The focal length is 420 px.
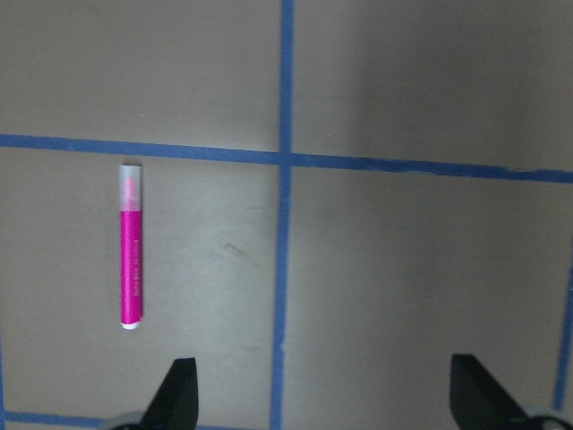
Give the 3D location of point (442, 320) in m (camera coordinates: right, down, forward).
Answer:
(0.130, 0.087, 0.351)

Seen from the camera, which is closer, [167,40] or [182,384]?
[182,384]

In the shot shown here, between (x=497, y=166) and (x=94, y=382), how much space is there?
384mm

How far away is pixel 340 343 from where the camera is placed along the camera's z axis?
1.162ft

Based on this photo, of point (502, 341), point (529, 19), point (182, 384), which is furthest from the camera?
point (502, 341)

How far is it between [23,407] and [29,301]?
0.323ft

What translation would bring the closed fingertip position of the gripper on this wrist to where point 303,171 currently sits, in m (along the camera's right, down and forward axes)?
(0.000, -0.094, 0.173)

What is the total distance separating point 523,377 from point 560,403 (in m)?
0.042

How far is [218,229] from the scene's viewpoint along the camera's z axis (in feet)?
1.118

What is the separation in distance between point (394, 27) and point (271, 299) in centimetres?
23.7

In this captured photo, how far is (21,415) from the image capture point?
0.367 meters

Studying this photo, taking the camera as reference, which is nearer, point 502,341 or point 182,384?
point 182,384

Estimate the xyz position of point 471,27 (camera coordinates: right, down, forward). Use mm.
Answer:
(140, -145, 317)

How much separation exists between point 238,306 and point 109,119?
184 mm

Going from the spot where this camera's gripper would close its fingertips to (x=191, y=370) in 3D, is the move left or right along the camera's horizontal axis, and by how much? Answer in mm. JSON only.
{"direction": "left", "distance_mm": 45}

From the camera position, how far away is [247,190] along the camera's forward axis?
33.6 cm

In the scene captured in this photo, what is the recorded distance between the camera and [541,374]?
0.357m

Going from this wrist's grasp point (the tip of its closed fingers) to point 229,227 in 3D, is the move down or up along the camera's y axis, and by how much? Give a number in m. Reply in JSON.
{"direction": "up", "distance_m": 0.048}

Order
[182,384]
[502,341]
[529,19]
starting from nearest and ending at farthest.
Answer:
[182,384], [529,19], [502,341]

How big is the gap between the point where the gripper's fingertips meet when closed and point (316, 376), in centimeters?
21.4

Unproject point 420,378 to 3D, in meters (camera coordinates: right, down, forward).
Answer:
(0.113, 0.139, 0.358)

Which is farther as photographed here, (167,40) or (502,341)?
(502,341)

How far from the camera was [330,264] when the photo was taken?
0.344 m

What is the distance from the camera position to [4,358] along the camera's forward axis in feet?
1.176

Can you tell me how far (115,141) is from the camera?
331mm

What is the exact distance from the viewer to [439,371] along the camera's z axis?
14.05 inches

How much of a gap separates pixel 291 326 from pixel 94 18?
0.952 ft
